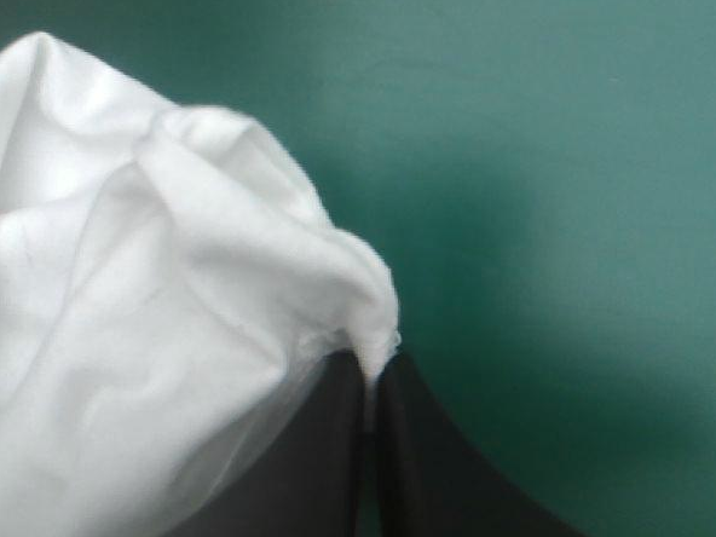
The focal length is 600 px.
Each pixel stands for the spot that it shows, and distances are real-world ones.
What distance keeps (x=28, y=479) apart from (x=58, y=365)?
0.96 inches

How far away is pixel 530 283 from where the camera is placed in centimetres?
11.3

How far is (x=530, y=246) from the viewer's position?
0.112 metres

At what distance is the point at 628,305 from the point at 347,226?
54 mm

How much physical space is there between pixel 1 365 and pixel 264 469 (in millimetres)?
79

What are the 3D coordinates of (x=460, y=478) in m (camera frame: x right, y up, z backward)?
(0.013, -0.027, -0.077)

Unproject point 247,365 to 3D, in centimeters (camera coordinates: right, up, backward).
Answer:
(-2.2, -1.9, -11.9)

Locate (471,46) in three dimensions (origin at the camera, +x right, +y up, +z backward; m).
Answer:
(0.021, 0.041, -0.109)

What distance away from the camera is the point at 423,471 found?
7.9cm

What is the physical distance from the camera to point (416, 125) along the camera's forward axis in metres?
0.112

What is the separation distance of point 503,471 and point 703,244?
2.22 inches

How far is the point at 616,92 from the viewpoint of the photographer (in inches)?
4.16

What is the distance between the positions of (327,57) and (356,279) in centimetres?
4.3

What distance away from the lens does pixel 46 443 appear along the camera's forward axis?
0.124 m

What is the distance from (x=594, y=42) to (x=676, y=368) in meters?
0.061

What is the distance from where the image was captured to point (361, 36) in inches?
4.40

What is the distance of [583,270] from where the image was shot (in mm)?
111

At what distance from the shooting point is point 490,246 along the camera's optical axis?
4.47 inches
